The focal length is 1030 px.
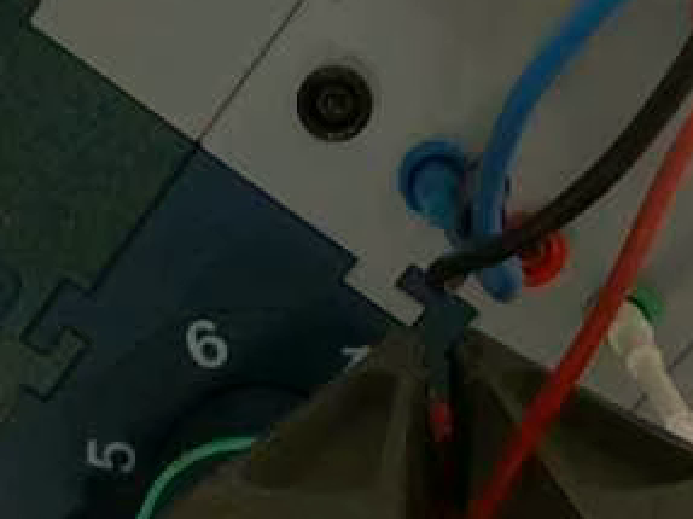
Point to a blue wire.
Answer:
(561, 51)

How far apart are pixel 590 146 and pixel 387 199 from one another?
38mm

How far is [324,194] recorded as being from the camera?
0.191 m

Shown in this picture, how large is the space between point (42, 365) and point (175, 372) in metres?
0.026

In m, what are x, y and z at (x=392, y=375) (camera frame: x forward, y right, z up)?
(0.118, 0.005, -0.013)

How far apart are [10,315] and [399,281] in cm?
7.6

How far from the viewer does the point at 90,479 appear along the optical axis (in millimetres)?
215

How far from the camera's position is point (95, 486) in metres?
0.215

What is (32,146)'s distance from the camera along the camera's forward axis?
0.625 ft

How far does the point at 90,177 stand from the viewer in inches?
7.57

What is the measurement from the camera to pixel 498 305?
19.8cm

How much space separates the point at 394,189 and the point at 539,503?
105 mm

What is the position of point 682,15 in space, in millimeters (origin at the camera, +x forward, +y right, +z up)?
(177, 59, 43)

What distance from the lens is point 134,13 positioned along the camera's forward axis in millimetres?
181

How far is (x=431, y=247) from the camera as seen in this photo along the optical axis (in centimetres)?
19.4
